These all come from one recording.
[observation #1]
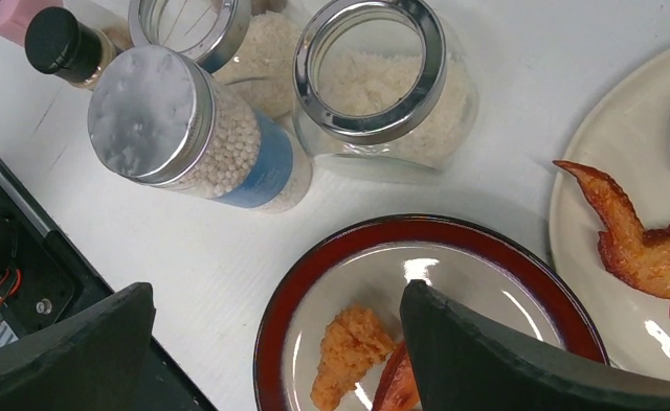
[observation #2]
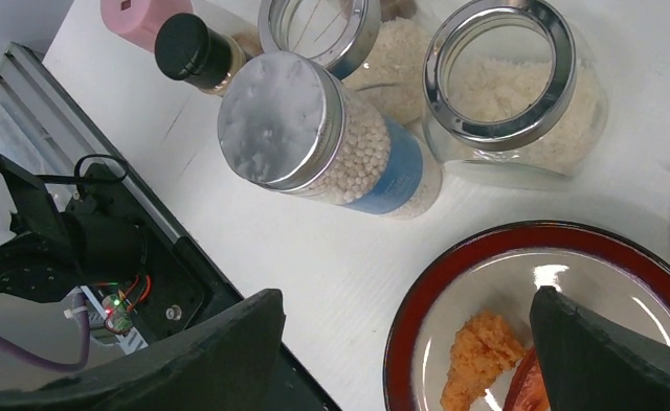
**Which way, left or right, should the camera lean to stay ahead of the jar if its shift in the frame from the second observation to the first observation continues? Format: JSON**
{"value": "left"}

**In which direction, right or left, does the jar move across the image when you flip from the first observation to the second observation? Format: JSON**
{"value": "right"}

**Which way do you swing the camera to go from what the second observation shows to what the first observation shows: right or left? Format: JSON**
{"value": "right"}

